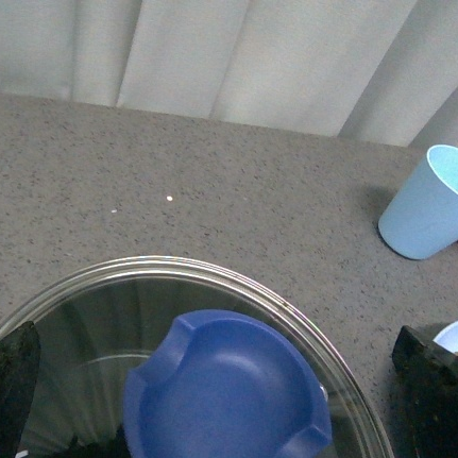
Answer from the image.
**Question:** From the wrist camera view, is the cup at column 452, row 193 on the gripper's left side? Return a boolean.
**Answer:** False

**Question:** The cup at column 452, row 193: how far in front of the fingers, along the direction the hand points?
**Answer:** Around 9 in

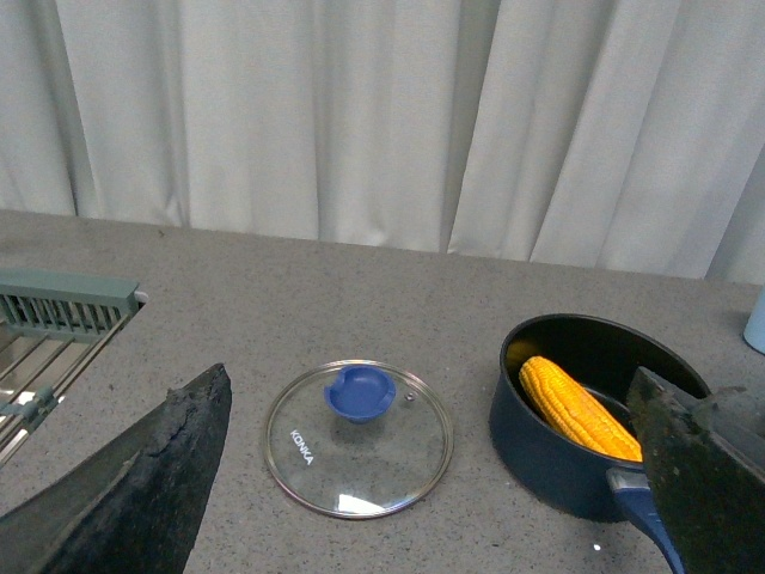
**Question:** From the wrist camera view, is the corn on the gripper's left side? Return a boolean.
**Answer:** False

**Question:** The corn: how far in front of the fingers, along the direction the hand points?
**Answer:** Around 8 in

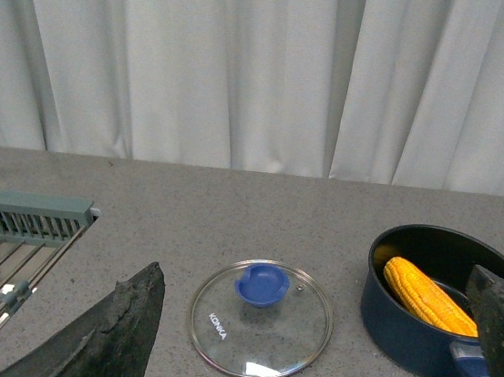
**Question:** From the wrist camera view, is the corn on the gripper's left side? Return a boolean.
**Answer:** False

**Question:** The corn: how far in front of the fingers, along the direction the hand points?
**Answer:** Around 8 in

